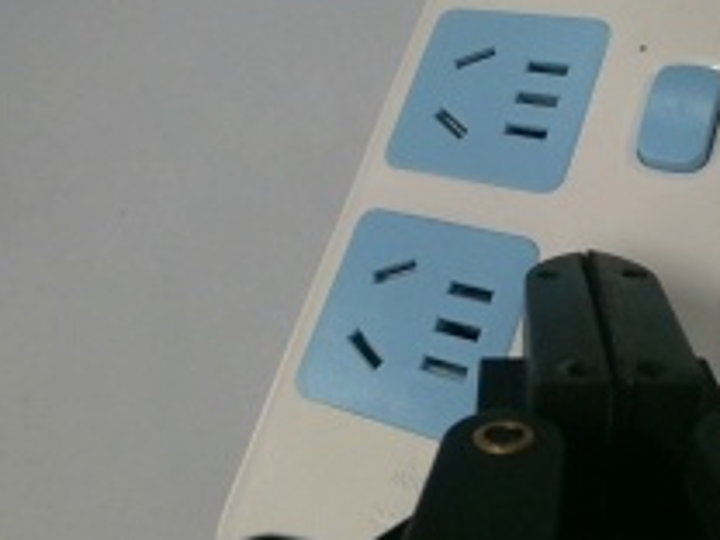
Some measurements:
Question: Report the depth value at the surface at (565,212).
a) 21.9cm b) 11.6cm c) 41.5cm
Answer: b

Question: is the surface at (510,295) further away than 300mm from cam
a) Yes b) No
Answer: b

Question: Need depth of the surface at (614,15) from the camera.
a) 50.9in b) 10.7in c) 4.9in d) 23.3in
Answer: c

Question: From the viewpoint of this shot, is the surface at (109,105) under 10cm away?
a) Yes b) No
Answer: b

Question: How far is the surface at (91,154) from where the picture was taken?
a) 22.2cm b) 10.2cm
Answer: a

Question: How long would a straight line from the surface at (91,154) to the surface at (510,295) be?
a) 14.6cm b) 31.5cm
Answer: a

